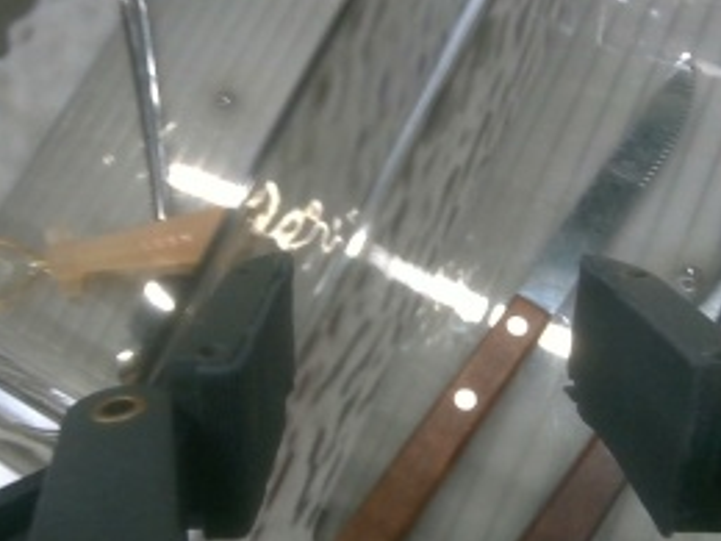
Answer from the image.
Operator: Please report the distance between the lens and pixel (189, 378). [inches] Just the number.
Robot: 2.8
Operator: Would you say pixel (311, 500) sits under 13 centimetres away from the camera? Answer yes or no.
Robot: no
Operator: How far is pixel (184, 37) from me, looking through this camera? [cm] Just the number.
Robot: 26.5
